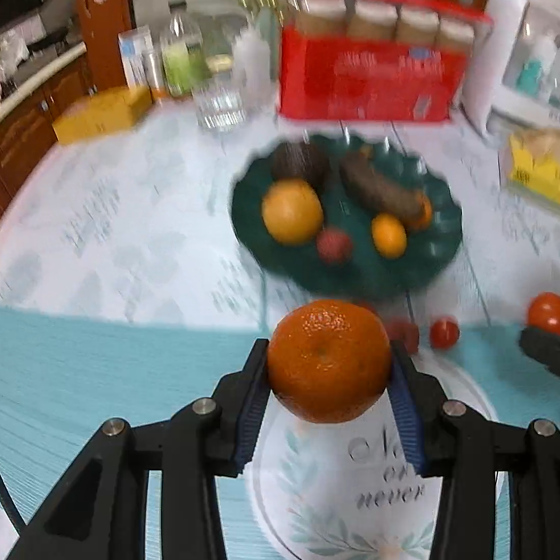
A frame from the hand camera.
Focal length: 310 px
[request] Would tapping the dark green scalloped plate located at (370, 276) from the right move it closer to the middle of the image?
[reply] yes
[request] To slide the dark green scalloped plate located at (370, 276) toward the centre of the photo, which side of it should I push, right or left?
[reply] right
